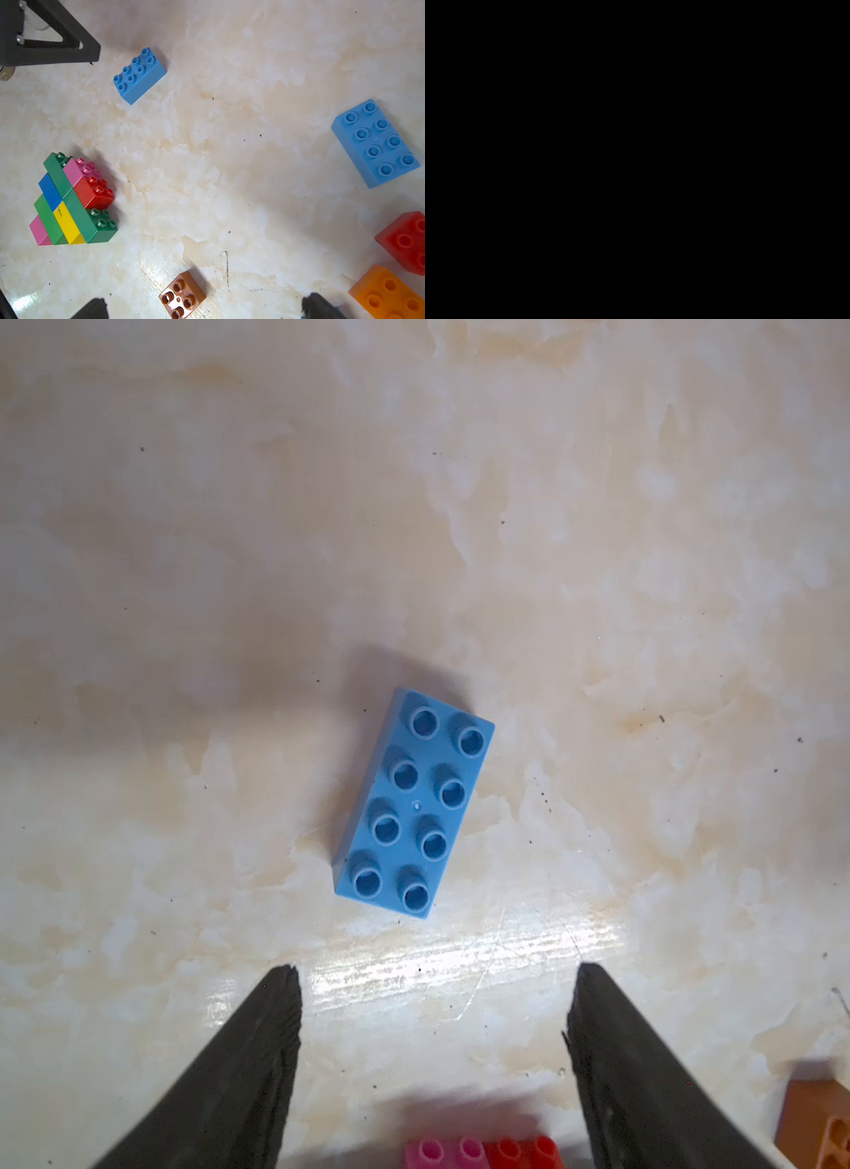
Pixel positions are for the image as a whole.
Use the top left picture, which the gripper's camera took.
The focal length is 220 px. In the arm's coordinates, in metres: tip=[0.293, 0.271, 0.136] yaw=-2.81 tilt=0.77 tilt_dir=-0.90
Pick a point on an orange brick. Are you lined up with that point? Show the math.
Orange brick: pixel (400, 312)
Spot straight below the gripper: (248, 276)
Error right in the image ≈ 0.111 m
Error up in the image ≈ -0.016 m
Image right, in the arm's axes = (cos(yaw), sin(yaw)) = (cos(-2.81), sin(-2.81)) = (-0.946, -0.326)
Image up, in the arm's axes = (-sin(yaw), cos(yaw)) = (0.326, -0.946)
Move = error right × image right + error up × image up = 0.111 × (-0.946, -0.326) + (-0.016) × (0.326, -0.946) = (-0.110, -0.021) m
Goal = tip + move = (0.293, 0.271) + (-0.110, -0.021) = (0.183, 0.250) m
Distance to move = √((-0.110)² + (-0.021)²) = 0.112 m
Lined up (within 0.02 m)? 0.112 ≥ 0.02, so no
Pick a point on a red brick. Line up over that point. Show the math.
Red brick: pixel (417, 242)
Spot straight below the gripper: (248, 276)
Error right in the image ≈ 0.129 m
Error up in the image ≈ 0.030 m
Image right, in the arm's axes = (cos(yaw), sin(yaw)) = (cos(-2.81), sin(-2.81)) = (-0.946, -0.326)
Image up, in the arm's axes = (-sin(yaw), cos(yaw)) = (0.326, -0.946)
Move = error right × image right + error up × image up = 0.129 × (-0.946, -0.326) + 0.030 × (0.326, -0.946) = (-0.112, -0.070) m
Goal = tip + move = (0.293, 0.271) + (-0.112, -0.070) = (0.181, 0.201) m
Distance to move = √((-0.112)² + (-0.070)²) = 0.132 m
Lined up before the move (within 0.02 m)? 0.132 ≥ 0.02, so no
